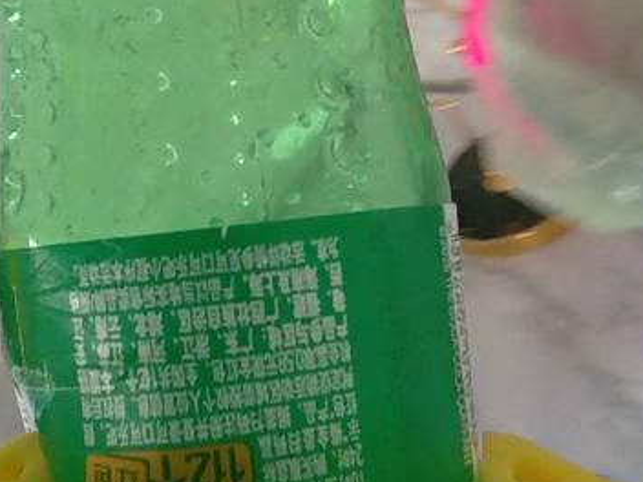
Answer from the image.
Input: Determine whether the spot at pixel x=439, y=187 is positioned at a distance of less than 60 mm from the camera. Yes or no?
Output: No
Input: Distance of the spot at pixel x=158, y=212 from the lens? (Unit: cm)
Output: 6.6
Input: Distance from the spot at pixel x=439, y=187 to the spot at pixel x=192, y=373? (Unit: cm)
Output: 3.4
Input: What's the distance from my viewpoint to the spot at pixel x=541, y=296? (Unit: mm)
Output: 595
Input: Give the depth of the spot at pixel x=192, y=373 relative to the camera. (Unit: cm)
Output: 6.5
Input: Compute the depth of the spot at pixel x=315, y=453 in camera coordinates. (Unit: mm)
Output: 68
